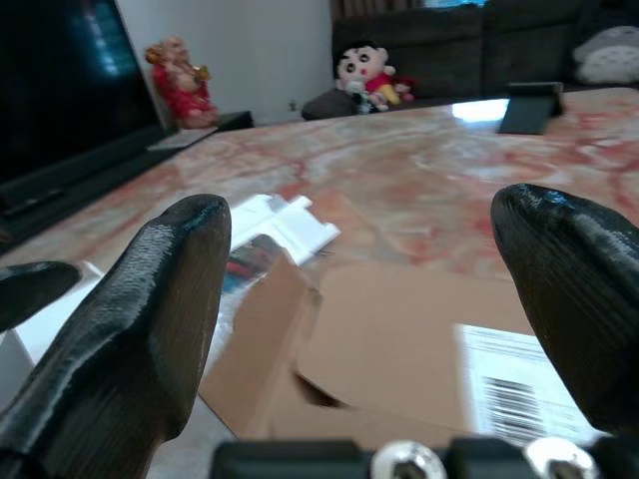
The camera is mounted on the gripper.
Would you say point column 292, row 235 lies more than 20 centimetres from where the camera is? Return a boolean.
True
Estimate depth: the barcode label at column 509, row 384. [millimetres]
About 206 millimetres from the camera.
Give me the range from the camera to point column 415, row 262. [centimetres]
Maybe 34.9 centimetres.
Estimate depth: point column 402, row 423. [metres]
Roughly 0.200 metres from the viewpoint.
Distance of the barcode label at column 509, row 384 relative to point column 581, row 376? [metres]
The distance is about 0.155 metres.
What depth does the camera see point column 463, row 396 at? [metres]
It's 0.204 metres away.
